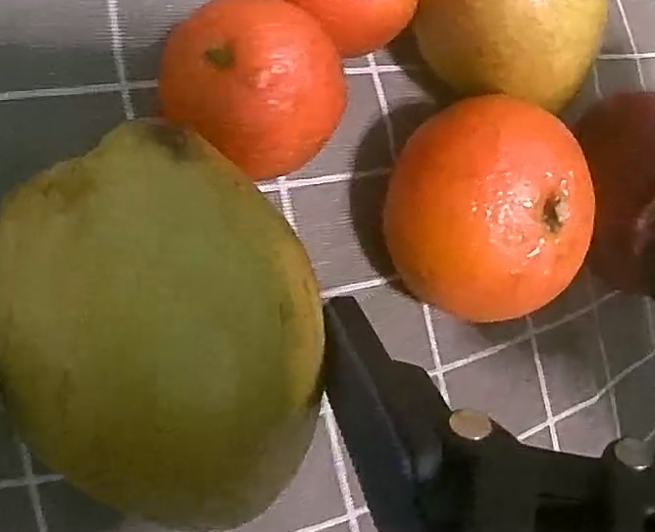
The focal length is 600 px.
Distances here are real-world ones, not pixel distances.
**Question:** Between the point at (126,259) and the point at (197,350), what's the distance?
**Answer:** About 1.7cm.

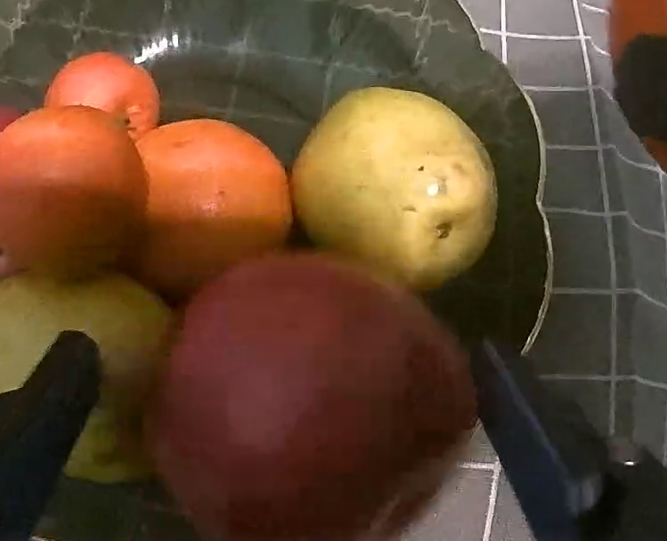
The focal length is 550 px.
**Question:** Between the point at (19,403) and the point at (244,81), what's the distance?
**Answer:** About 17.7cm.

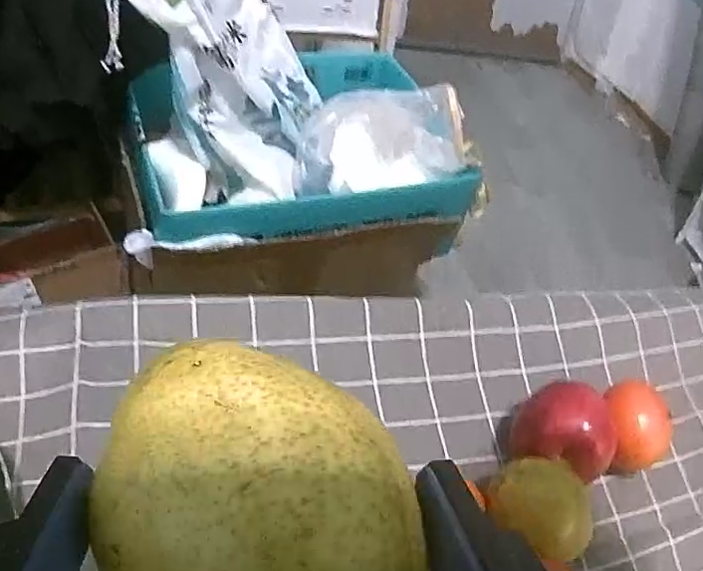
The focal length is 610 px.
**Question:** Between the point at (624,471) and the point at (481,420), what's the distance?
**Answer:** About 11.8cm.

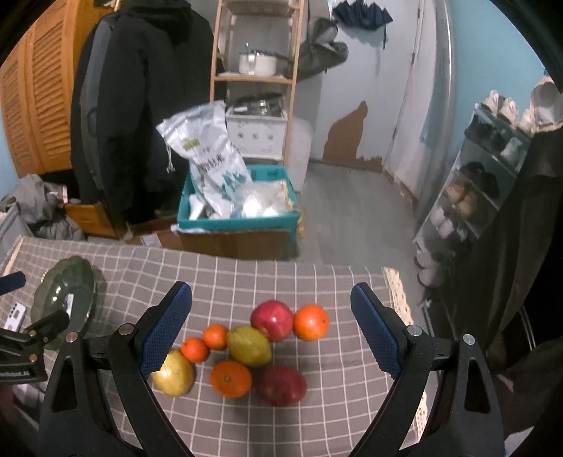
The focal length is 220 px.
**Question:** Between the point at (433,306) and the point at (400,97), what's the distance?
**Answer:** About 150.6cm.

